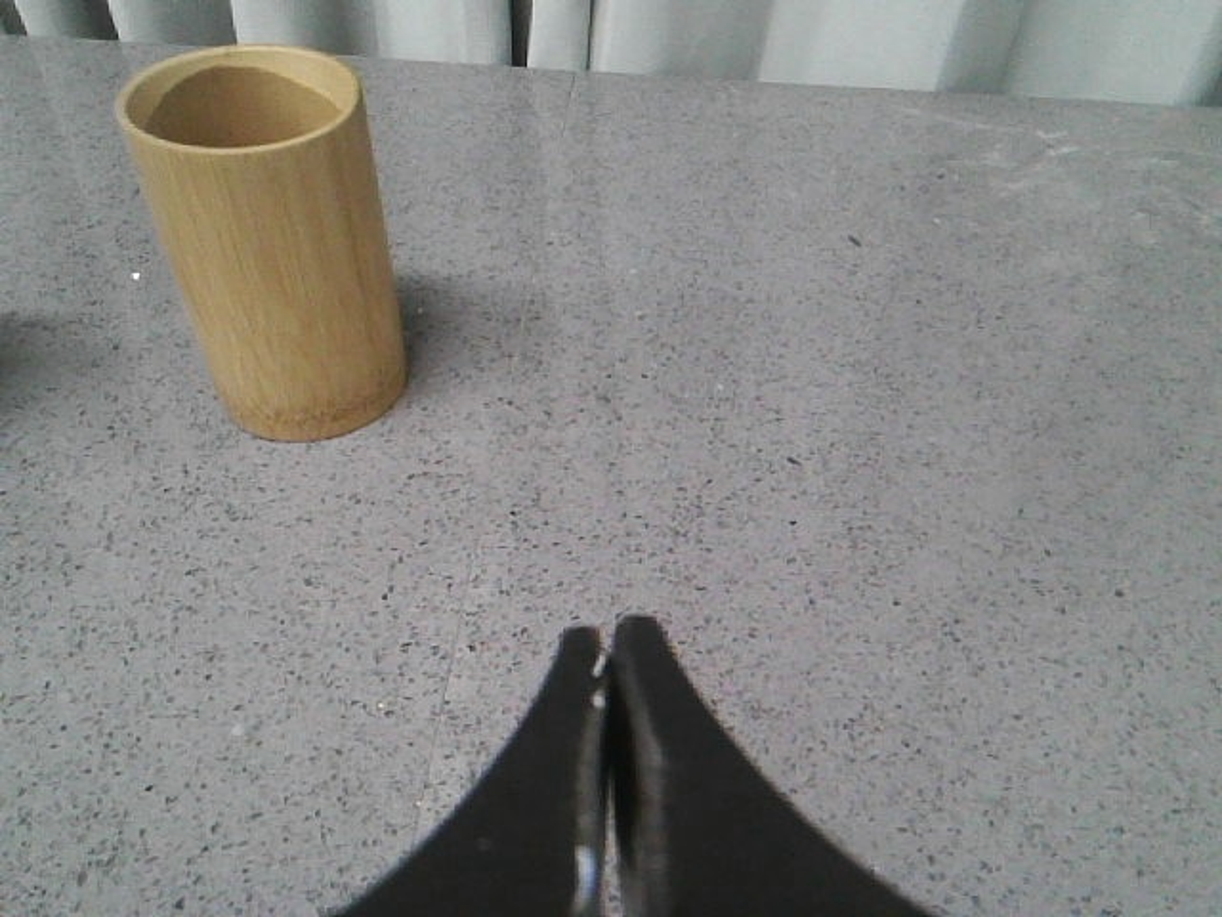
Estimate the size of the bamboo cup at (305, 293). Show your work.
Physical size ≈ 14.7 cm
Opposite edges: (220, 49), (353, 428)
Apparent size = √((353 - 220)² + (428 - 49)²) = 402 px
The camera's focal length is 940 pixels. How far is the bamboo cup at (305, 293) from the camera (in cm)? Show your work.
Distance = focal length × physical size / apparent size = 940 × 14.7 / 402 = 34.4 cm
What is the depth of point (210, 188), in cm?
29.8
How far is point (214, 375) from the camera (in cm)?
37.0
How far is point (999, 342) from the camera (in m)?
0.445
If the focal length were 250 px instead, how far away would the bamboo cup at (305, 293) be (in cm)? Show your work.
Distance = focal length × physical size / apparent size = 250 × 14.7 / 402 = 9.1 cm
